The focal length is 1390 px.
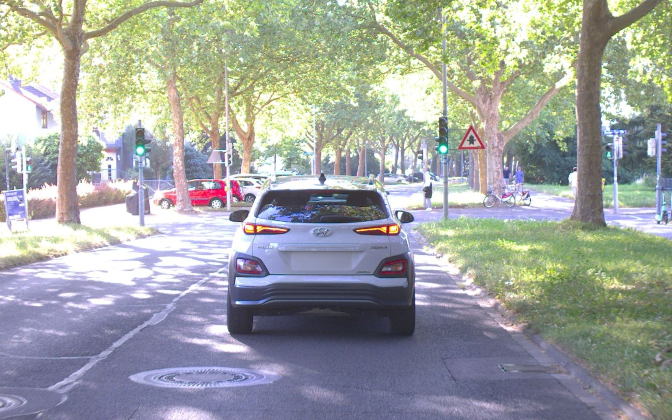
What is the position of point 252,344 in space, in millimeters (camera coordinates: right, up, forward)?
(-771, -1229, 12802)

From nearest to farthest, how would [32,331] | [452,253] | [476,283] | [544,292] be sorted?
1. [32,331]
2. [544,292]
3. [476,283]
4. [452,253]

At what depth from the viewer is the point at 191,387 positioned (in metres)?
10.4

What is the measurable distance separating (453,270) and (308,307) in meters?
10.6

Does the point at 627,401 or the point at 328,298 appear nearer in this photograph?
the point at 627,401

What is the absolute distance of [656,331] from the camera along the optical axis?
12.2 meters

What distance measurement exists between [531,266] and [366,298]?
26.3 ft

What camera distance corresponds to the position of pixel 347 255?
41.9 ft

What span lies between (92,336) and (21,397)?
3908 mm

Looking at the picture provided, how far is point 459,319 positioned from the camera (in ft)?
49.5

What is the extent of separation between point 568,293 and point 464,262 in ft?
25.5

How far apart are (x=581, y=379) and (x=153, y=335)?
4.66m

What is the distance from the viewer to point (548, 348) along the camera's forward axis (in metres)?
12.8

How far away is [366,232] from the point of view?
1286cm

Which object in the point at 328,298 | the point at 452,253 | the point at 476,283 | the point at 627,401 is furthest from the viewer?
the point at 452,253

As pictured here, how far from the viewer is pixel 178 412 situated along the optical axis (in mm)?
9147

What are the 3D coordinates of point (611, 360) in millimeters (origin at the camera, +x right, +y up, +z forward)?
(2103, -1141, 10630)

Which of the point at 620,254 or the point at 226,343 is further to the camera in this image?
the point at 620,254

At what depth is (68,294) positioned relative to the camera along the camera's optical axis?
18.4 metres

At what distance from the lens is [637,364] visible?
33.6 feet

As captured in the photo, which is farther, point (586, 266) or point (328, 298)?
point (586, 266)

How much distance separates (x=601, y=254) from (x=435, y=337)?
34.5ft

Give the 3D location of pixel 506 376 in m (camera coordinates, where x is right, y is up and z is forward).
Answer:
(1.35, -1.31, 11.00)
